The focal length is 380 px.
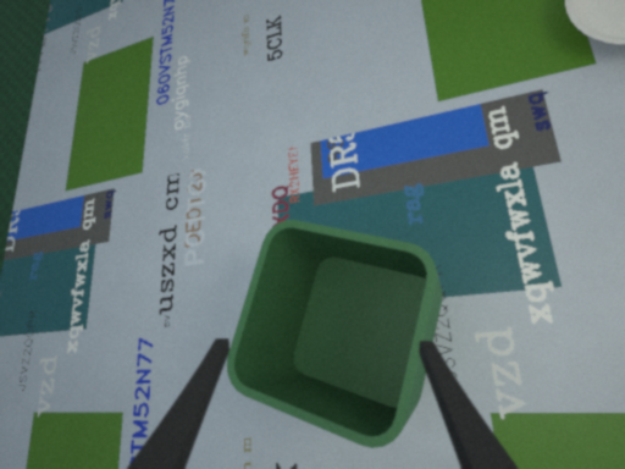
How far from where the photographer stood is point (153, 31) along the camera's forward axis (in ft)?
1.422

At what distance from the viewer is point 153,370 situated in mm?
321

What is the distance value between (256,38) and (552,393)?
14.84 inches

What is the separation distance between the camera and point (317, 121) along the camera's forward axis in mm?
328

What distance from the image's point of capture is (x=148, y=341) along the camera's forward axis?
0.330 metres

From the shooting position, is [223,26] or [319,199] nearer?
[319,199]

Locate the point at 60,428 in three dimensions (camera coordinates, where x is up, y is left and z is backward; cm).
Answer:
(-17.0, 22.2, -33.9)

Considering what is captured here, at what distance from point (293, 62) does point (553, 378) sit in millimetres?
316

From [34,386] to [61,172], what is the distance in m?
0.221

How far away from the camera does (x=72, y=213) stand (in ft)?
1.322

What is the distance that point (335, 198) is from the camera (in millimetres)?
304

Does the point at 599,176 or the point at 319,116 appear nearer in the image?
the point at 599,176

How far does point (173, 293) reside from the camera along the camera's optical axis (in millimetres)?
334

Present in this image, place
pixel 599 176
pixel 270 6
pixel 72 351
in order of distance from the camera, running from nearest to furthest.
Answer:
pixel 599 176, pixel 72 351, pixel 270 6

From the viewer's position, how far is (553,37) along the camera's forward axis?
278mm

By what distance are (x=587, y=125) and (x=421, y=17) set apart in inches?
6.11

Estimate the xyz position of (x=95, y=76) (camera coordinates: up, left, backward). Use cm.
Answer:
(18.4, 25.2, -44.8)
